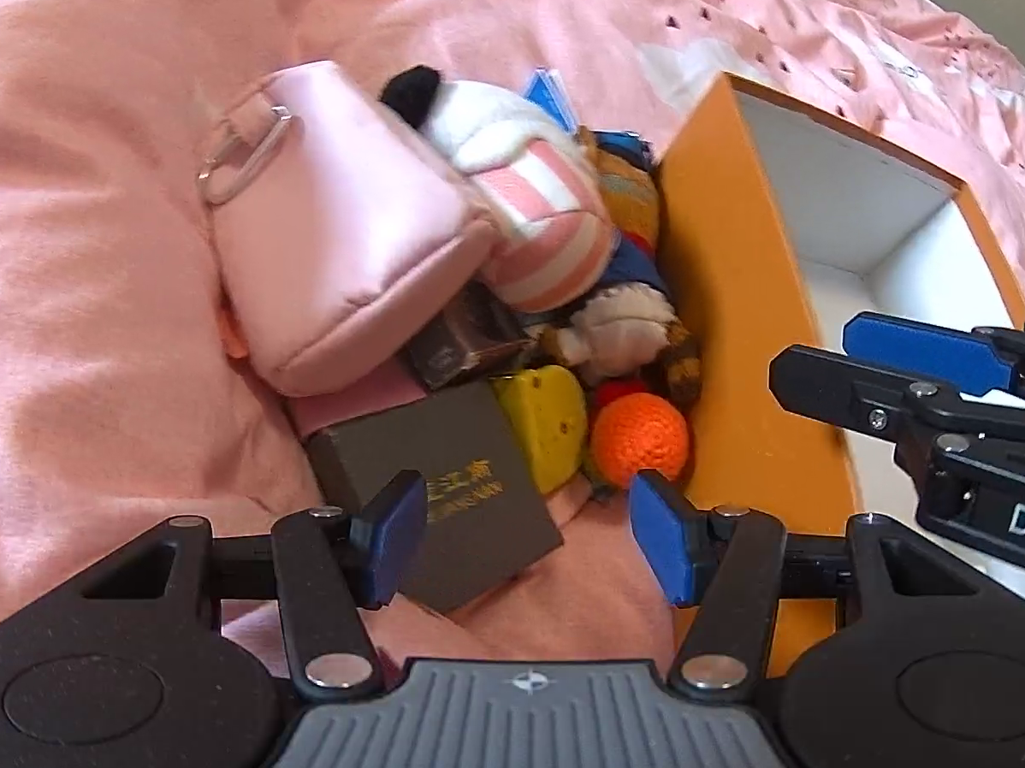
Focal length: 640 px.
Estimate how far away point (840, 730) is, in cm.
4.7
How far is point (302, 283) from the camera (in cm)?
18.8
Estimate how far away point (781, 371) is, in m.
0.16
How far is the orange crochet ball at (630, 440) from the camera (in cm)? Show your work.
Actual size ≈ 4.2 cm
Edges: (590, 446), (691, 433)
Size in the image = √((691 − 590)² + (446 − 433)²) = 102 px
Distance = focal length × actual size / size in the image = 640 × 4.2 / 102 = 26.4 cm
